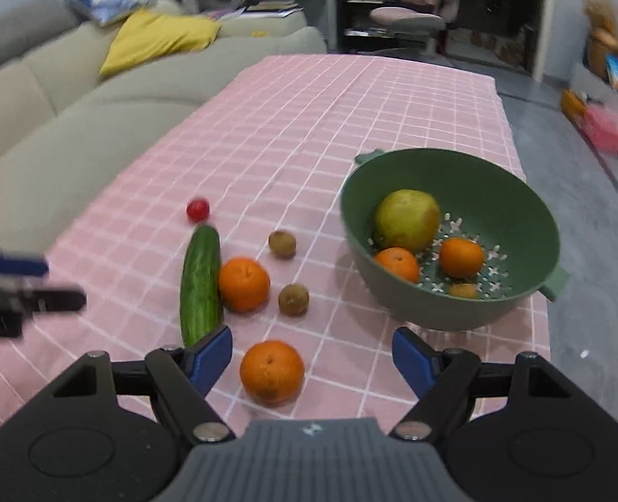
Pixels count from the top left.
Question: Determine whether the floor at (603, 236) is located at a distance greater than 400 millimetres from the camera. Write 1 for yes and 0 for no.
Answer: 1

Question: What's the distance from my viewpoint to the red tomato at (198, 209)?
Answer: That's 393 millimetres.

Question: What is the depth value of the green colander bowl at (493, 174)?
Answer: 319 millimetres from the camera.

